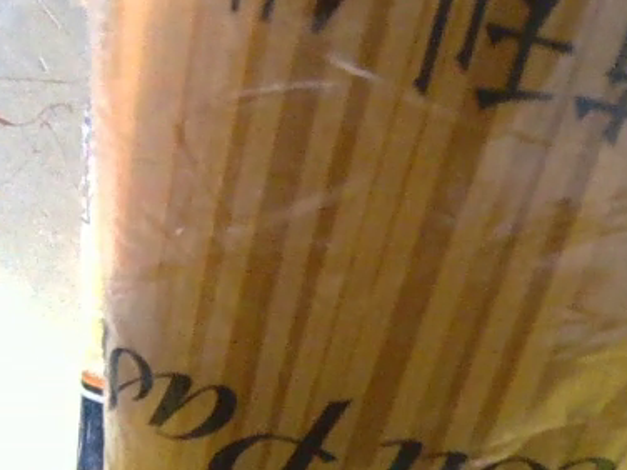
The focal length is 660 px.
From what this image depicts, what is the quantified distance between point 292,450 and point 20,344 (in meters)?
0.059

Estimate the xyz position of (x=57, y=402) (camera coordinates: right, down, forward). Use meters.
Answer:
(-0.038, 0.025, 0.098)

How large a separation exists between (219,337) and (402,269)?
15 mm

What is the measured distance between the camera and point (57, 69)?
8.1 cm

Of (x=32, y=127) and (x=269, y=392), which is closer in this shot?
(x=269, y=392)

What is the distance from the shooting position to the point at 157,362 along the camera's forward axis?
0.169 ft

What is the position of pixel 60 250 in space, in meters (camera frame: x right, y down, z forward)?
(-0.034, 0.002, 0.089)

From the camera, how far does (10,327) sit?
0.311ft

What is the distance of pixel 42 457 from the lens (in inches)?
4.00

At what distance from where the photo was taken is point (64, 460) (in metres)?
0.101

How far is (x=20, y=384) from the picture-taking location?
0.321 feet

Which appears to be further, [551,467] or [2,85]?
[2,85]

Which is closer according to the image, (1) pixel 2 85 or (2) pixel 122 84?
(2) pixel 122 84

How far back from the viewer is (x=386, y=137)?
0.045 m

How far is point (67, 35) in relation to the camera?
3.14 inches

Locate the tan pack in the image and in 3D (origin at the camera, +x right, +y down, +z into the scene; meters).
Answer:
[426, 240], at (0.008, 0.000, 0.048)

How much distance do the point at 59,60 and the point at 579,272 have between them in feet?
0.212
